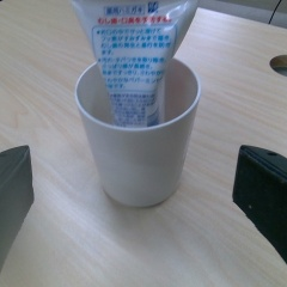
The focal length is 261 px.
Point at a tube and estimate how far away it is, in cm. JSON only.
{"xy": [134, 54], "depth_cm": 13.1}
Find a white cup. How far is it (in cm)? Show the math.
Pixel: (138, 144)
Edge pixels: (87, 137), (190, 131)
Size in pixels = sqrt((190 - 87)^2 + (137 - 131)^2) = 103 px
True size: about 6.2 cm
Depth = focal length * true size / size in pixels = 261 * 6.2 / 103 = 15.7 cm
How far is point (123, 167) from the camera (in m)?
0.17
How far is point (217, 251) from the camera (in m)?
0.18
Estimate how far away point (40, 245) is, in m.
0.20
